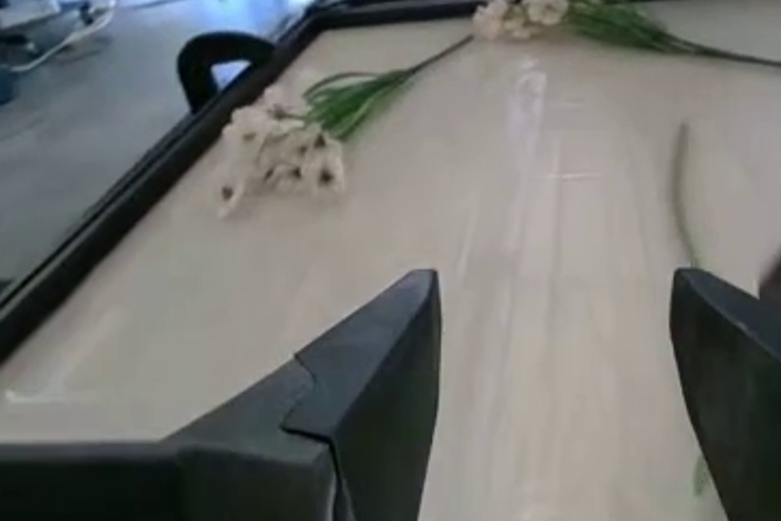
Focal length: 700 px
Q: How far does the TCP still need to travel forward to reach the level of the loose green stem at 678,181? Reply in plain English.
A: The fingertips would draw even with the loose green stem at 678,181 after a forward move of 30.7 cm.
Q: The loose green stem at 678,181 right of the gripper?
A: Yep
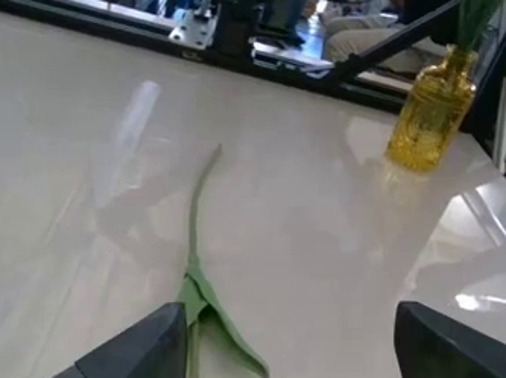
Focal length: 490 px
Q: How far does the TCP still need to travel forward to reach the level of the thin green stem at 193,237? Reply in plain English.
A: The fingertips would draw even with the thin green stem at 193,237 after a forward move of 24.6 cm.
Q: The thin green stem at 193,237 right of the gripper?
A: Nope
